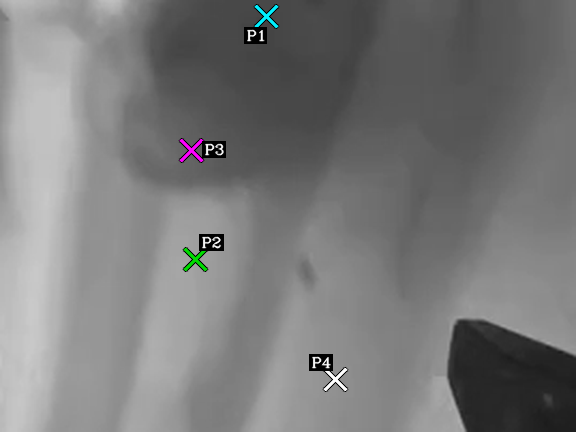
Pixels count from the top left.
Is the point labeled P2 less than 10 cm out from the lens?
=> No
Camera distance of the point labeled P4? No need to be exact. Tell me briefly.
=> The point labeled P4 sits about 20 cm away.
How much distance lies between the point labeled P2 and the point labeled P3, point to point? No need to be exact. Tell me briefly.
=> It comes to 7 cm.
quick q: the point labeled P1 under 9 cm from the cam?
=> No
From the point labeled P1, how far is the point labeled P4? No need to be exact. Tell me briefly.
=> That's roughly 11 cm.
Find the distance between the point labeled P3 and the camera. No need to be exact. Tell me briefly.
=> 15 cm.
